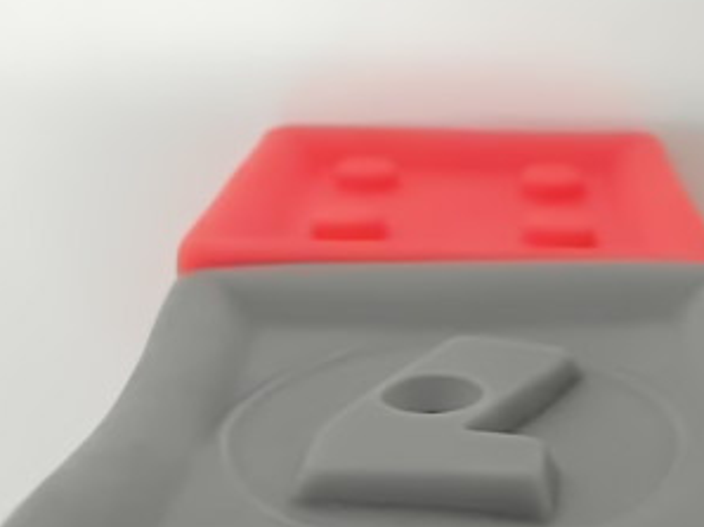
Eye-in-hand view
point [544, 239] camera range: 123 mm
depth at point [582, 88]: 159 mm
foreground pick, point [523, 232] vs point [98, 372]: point [523, 232]
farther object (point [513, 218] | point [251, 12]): point [251, 12]
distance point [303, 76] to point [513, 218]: 44 mm
